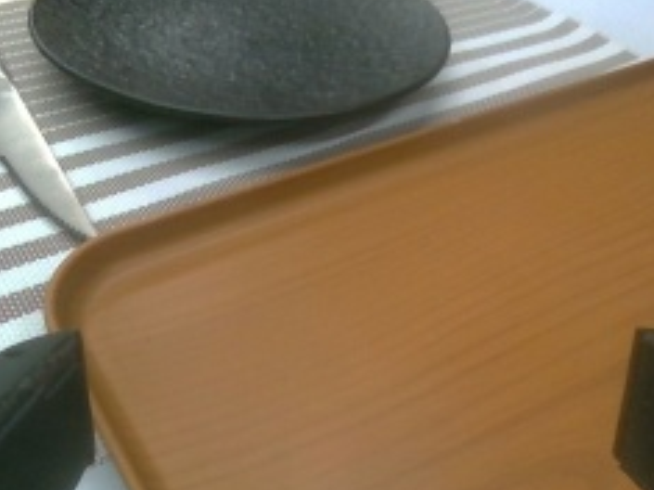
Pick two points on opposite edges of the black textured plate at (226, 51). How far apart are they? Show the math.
Actual size ~ 18.7 cm
Edges: (43, 51), (446, 51)
Size in the image = 446 - 43 = 403 px
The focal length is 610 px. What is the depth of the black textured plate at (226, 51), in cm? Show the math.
Depth = focal length * actual size / size in the image = 610 * 18.7 / 403 = 28.3 cm
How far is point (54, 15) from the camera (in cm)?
29.0
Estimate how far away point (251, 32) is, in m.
0.31
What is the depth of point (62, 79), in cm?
29.0
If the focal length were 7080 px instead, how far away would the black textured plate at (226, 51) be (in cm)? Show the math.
Depth = focal length * actual size / size in the image = 7080 * 18.7 / 403 = 328.5 cm
